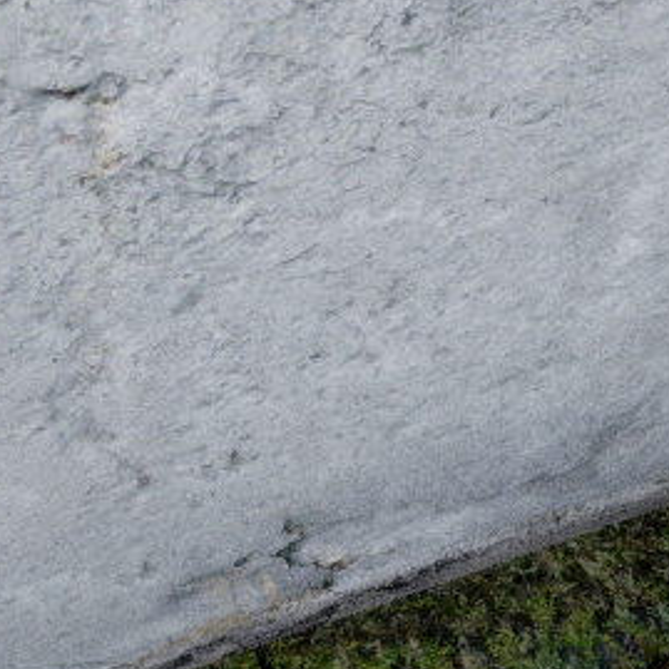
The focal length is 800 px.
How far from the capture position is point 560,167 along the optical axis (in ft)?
8.25

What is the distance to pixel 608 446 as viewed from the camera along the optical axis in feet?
15.0

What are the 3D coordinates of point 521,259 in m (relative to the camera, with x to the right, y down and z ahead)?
(0.63, -0.29, 2.85)

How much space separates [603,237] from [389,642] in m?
3.13

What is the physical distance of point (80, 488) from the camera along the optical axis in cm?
298

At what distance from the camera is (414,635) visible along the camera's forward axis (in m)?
5.22

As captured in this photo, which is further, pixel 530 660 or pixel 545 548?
pixel 545 548

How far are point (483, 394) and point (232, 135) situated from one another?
6.55 ft

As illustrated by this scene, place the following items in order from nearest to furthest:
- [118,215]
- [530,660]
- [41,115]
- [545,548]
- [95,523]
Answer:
1. [41,115]
2. [118,215]
3. [95,523]
4. [530,660]
5. [545,548]

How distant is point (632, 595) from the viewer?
548 cm

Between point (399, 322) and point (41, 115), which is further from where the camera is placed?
point (399, 322)

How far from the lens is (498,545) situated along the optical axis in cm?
523

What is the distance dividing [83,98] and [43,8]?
243 millimetres

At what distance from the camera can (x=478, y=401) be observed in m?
3.61

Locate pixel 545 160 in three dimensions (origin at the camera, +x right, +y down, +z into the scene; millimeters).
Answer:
(637, -549, 2456)

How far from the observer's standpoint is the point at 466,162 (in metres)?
2.33

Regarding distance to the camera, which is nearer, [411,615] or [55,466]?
[55,466]

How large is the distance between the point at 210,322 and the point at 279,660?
3.18m

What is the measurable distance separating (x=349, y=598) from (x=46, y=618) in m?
1.85

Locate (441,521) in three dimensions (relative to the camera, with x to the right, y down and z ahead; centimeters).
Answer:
(53, 91, 456)

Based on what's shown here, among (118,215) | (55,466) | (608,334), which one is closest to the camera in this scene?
(118,215)

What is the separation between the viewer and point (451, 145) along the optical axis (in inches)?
88.3

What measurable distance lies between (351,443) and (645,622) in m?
2.83
